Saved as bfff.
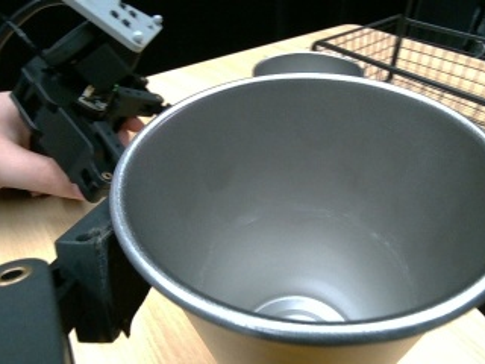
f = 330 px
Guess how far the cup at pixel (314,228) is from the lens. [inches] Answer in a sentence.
The estimated depth of the cup at pixel (314,228) from the camera is 5.0 in.
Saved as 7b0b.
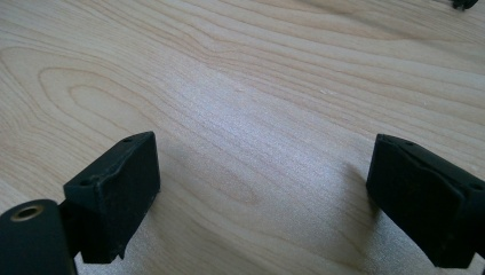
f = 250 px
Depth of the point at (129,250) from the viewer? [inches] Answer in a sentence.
From the lens, the point at (129,250) is about 3.5 in away.
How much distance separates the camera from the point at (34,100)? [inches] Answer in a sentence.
The scene depth at the point at (34,100) is 4.6 in.
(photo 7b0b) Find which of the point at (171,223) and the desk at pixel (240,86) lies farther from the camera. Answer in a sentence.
Comparing the desk at pixel (240,86) and the point at (171,223), the more distant object is the desk at pixel (240,86).
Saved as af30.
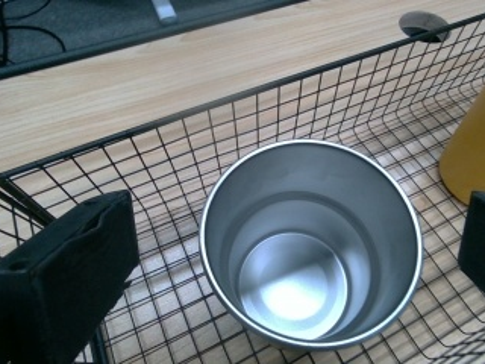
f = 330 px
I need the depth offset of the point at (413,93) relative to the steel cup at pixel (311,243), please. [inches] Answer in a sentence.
The depth of the point at (413,93) exceeds that of the steel cup at pixel (311,243) by 2.6 in.
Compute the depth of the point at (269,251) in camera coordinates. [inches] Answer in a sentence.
As far as I can tell, the point at (269,251) is 7.6 in from the camera.
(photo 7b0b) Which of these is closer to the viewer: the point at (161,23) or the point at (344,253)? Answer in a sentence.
Comparing the point at (161,23) and the point at (344,253), the smaller distance from the camera belongs to the point at (344,253).
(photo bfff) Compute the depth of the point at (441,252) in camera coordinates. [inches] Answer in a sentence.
The estimated depth of the point at (441,252) from the camera is 3.2 in.
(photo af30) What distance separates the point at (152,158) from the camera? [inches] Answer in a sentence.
The estimated depth of the point at (152,158) from the camera is 9.3 in.
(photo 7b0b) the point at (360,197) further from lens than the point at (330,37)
No
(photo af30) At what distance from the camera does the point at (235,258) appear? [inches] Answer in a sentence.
The camera is separated from the point at (235,258) by 6.9 in.
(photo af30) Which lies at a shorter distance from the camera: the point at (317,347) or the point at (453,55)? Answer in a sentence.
Between the point at (453,55) and the point at (317,347), the nearer to the camera turns out to be the point at (317,347).
